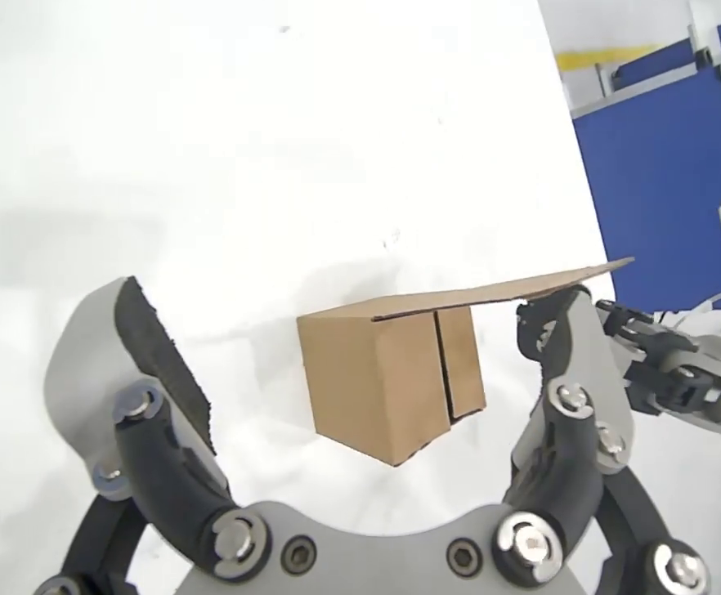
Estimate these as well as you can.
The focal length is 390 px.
the spot at pixel [535, 17] depth estimate	49 centimeters.
camera-to-spot at pixel [544, 535] distance	6 centimeters.
z offset the spot at pixel [710, 20] from the spot at pixel [698, 379]	150 centimeters.
distance from camera to the spot at pixel [412, 337]	21 centimeters.
